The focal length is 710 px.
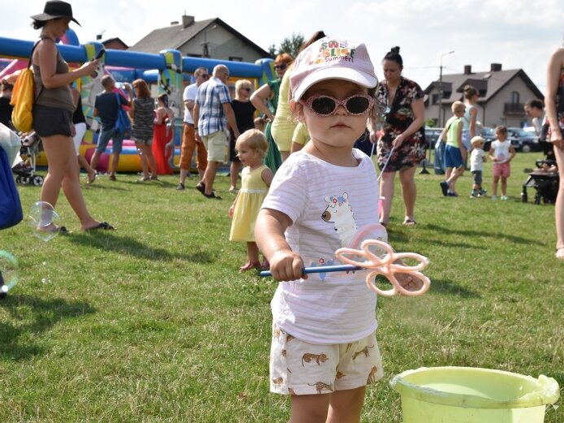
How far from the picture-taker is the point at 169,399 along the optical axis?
9.84ft

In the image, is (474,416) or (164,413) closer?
(474,416)

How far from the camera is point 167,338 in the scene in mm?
3747

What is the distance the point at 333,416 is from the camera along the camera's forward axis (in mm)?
2472

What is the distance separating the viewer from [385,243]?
2054 millimetres

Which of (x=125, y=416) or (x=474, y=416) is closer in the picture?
(x=474, y=416)

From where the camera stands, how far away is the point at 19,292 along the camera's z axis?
4.58m

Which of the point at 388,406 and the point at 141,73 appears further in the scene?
the point at 141,73

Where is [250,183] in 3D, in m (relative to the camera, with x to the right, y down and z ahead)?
(-0.25, -0.22, 5.64)

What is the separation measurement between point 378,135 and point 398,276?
17.7 feet

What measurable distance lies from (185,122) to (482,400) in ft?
36.9

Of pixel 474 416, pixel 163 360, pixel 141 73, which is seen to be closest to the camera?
pixel 474 416

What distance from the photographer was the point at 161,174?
15824 mm

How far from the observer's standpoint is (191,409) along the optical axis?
114 inches

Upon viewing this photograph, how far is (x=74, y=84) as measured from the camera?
48.7 feet

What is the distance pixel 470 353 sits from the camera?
361cm

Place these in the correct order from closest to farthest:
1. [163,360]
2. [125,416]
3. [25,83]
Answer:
1. [125,416]
2. [163,360]
3. [25,83]

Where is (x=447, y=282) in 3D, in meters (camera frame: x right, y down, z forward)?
(1.22, 0.53, 5.26)

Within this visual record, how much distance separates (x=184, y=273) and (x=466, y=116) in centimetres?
986

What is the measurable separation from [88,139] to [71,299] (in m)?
12.5

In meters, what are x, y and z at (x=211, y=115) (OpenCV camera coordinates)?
(-1.03, -1.40, 10.42)

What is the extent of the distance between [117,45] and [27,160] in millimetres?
55415

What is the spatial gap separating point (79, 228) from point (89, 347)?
12.6ft
